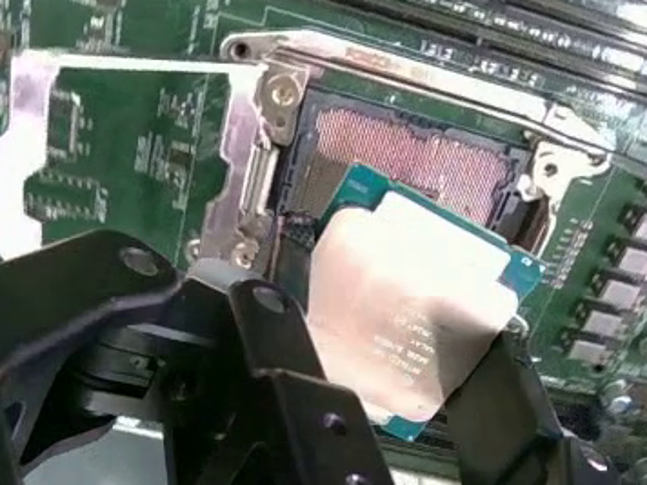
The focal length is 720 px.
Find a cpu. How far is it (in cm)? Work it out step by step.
Position in the image: (408, 322)
Endpoints: (311, 261), (481, 355)
Apparent size = √((481 − 311)² + (355 − 261)²) = 194 px
Actual size ≈ 4.2 cm
Depth = focal length × actual size / apparent size = 720 × 4.2 / 194 = 15.6 cm
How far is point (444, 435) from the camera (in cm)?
23.5
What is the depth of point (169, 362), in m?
0.108
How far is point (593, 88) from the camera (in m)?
0.176
